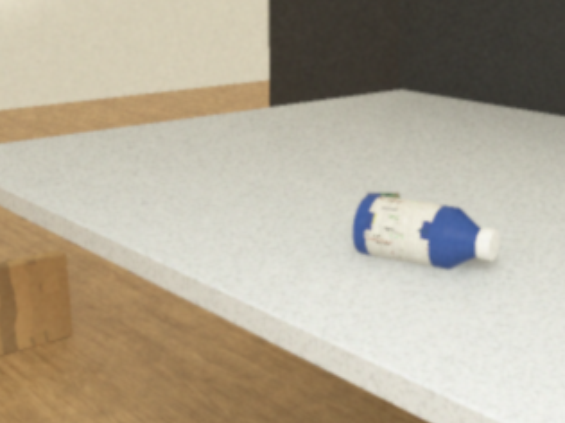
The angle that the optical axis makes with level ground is 16 deg.
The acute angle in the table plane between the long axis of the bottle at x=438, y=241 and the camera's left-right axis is 33 deg.
